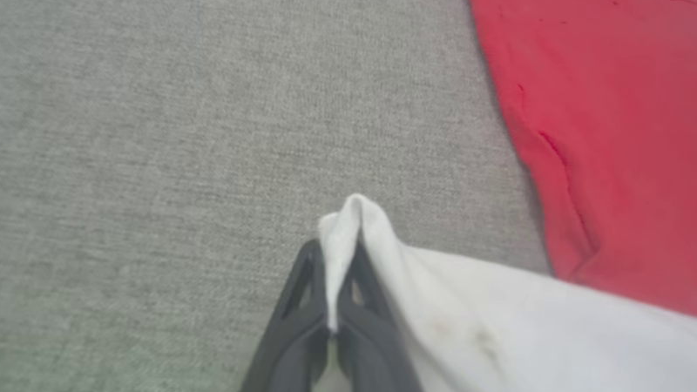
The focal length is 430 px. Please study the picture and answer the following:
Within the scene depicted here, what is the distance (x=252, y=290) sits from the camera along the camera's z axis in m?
0.101

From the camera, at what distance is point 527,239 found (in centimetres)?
12.4

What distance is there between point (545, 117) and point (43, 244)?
15.8 cm

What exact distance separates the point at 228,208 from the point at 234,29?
83 mm

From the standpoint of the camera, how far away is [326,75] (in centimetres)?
15.4

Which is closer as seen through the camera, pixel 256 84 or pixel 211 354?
pixel 211 354

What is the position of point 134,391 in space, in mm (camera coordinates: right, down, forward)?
(-45, 41, 85)

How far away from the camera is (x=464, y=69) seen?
172 millimetres

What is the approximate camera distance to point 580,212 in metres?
0.128

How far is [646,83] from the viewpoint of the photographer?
0.188 meters

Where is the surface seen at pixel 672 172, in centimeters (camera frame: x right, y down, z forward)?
(11.7, -0.8, 15.1)

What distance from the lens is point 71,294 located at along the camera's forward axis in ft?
0.306

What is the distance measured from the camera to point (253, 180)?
120 millimetres

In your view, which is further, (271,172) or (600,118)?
(600,118)

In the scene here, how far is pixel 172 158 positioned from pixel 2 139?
46 mm

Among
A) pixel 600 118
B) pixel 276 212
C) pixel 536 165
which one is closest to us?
pixel 276 212

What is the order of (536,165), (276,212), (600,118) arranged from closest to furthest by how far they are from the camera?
(276,212)
(536,165)
(600,118)

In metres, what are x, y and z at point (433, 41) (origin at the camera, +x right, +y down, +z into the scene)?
(0.035, -0.065, 0.181)

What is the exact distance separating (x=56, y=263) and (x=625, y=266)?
0.490ft

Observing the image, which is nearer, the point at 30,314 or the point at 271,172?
the point at 30,314

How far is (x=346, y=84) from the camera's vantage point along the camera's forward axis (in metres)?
0.152

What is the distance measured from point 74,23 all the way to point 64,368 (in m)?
0.123

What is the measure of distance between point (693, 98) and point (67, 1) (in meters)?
0.261
